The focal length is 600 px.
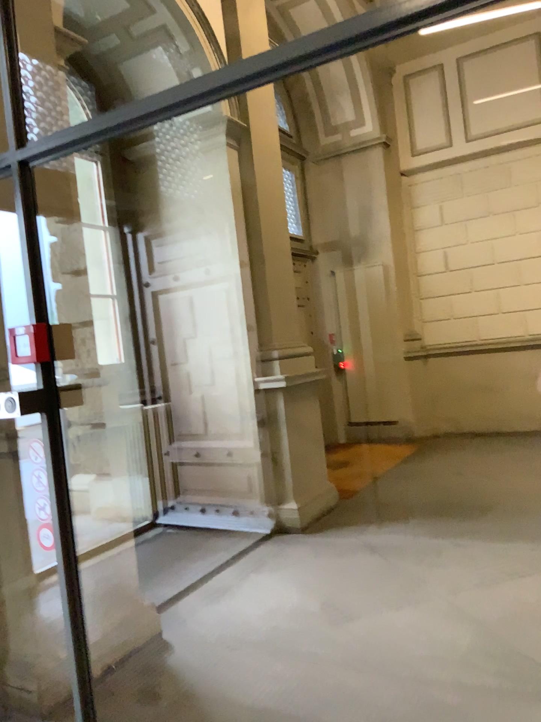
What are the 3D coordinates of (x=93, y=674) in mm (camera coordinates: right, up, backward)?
(-885, -1560, -2973)

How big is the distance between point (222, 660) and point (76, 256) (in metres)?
2.32

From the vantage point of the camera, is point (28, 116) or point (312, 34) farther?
point (28, 116)

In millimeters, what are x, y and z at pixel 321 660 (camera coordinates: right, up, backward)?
(246, -1494, -2980)

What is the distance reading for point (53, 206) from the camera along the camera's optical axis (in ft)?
11.0

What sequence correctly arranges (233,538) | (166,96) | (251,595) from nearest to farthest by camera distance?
(166,96) < (251,595) < (233,538)

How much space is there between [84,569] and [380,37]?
8.93 feet

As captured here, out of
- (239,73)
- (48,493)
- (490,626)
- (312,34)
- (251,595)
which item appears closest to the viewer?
(312,34)

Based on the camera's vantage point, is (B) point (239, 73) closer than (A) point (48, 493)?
Yes

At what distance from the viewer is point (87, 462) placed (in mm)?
3137

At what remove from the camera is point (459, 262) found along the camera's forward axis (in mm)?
1495

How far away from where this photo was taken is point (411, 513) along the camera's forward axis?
16.4ft

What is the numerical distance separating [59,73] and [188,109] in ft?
6.97

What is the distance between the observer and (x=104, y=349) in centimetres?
338

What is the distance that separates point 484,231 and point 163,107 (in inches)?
40.1

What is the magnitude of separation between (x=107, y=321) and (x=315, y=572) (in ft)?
7.19

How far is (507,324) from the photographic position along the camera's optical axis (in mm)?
1435

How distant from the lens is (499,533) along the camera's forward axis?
4.45m

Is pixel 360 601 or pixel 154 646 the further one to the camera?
pixel 360 601

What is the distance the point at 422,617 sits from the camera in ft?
10.8

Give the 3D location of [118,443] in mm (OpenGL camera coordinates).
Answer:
(-851, -465, -3332)

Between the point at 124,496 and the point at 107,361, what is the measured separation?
0.77m

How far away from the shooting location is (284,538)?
4.81 metres
